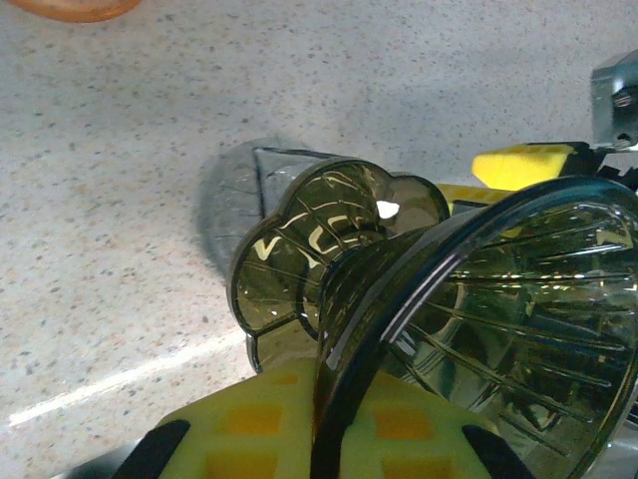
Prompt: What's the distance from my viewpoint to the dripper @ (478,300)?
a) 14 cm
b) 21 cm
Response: a

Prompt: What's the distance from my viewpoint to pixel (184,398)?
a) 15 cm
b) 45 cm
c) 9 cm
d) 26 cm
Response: d

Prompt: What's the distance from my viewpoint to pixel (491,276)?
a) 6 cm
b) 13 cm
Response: b

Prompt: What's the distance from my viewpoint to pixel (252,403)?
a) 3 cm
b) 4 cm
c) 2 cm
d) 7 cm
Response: d

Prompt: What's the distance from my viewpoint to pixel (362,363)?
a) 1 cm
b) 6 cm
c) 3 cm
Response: b

